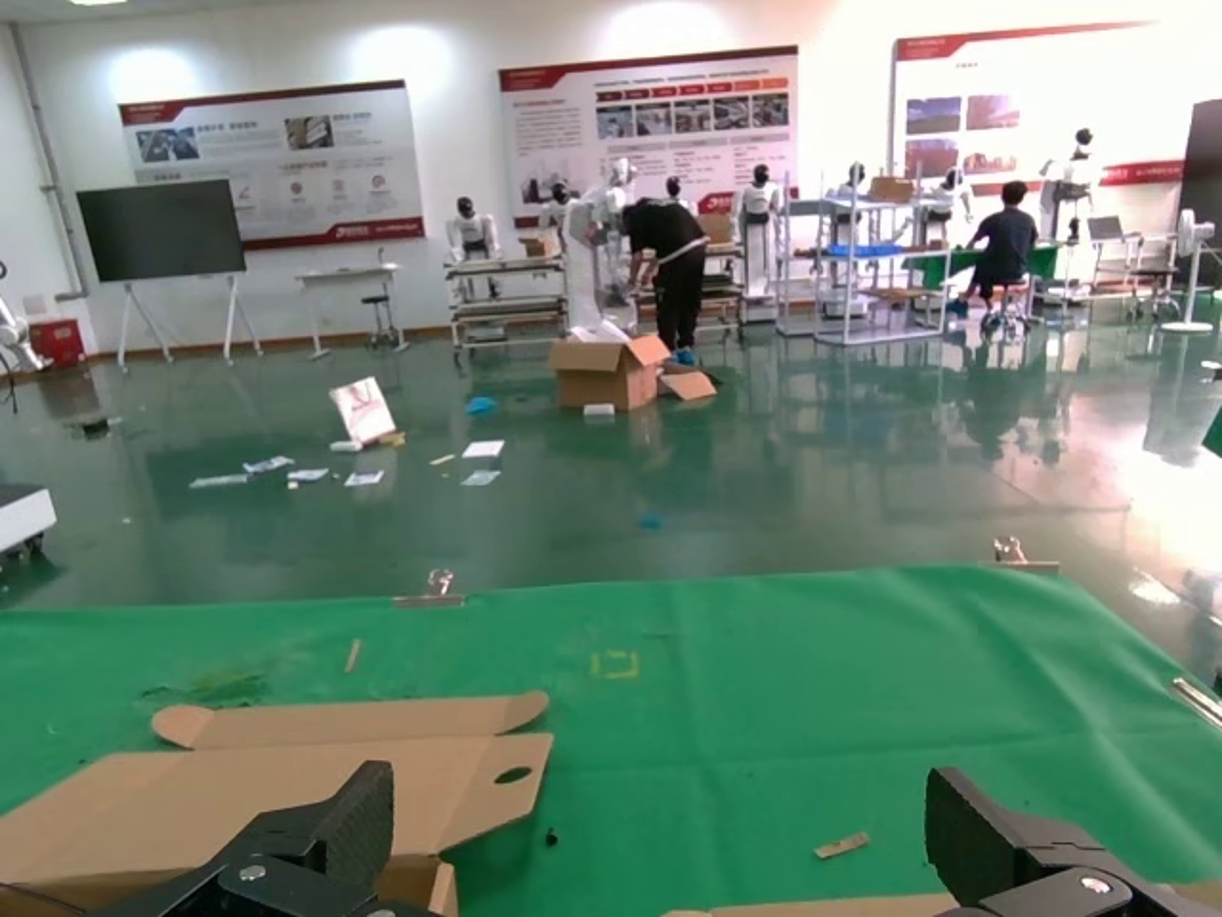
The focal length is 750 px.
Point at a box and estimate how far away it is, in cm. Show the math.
Location: (596, 371)
Edge pixels: (556, 373), (657, 373)
Size in the image = 657 - 556 = 101 px
Real size ≈ 64.6 cm
Depth = focal length × real size / size in the image = 750 × 64.6 / 101 = 479.7 cm
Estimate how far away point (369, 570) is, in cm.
276.5
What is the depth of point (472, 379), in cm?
585.2
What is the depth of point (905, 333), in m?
6.320
